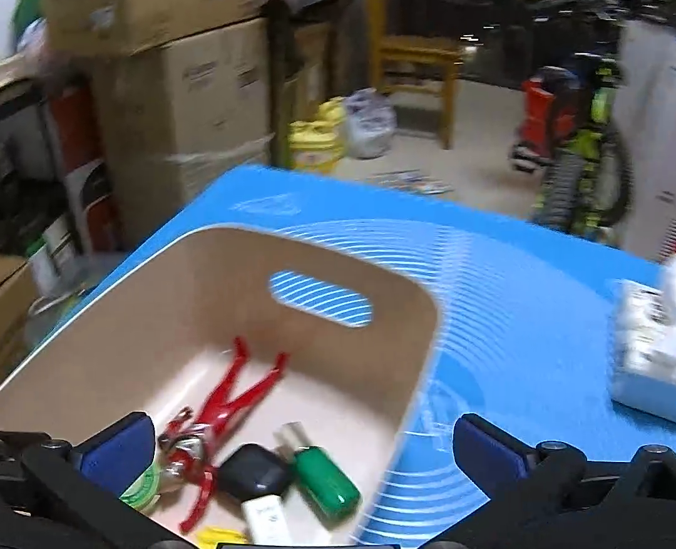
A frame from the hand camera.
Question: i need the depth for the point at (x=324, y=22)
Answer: 153.2 cm.

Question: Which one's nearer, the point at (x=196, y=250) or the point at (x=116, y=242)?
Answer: The point at (x=196, y=250).

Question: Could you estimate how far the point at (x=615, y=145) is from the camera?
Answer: 118.5 cm.

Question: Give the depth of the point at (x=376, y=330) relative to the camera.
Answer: 32.9 cm.

